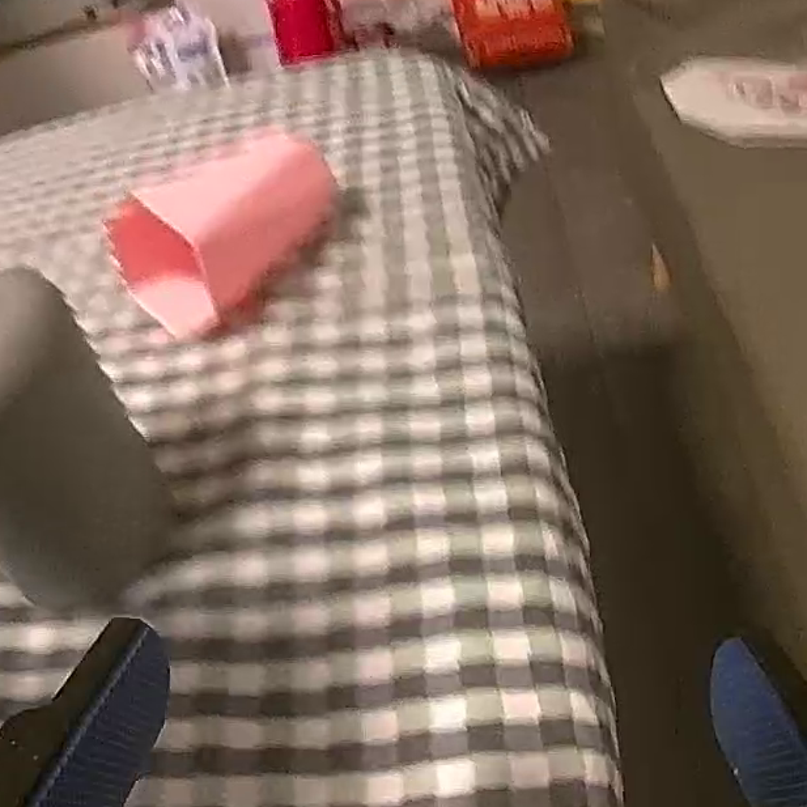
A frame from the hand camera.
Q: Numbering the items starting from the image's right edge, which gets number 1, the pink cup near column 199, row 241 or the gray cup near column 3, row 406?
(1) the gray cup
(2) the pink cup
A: 2
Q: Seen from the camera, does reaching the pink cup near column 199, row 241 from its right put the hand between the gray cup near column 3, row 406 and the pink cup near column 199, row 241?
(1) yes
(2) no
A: 2
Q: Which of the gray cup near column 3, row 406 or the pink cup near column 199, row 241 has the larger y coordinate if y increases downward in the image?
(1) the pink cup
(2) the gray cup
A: 2
